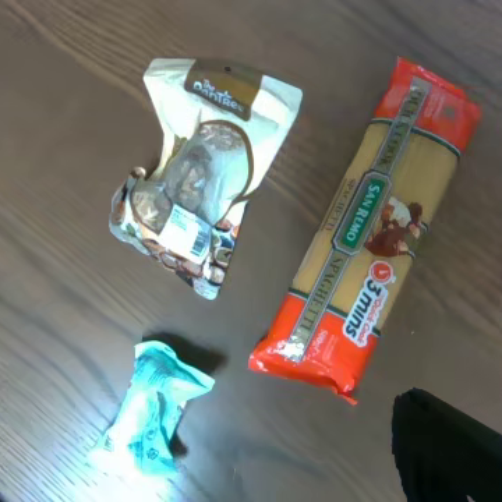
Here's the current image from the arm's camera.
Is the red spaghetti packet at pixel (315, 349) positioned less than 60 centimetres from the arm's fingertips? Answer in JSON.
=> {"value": true}
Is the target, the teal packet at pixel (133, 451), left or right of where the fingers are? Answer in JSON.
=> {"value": "left"}
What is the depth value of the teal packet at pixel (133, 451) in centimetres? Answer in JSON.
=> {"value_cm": 37.5}
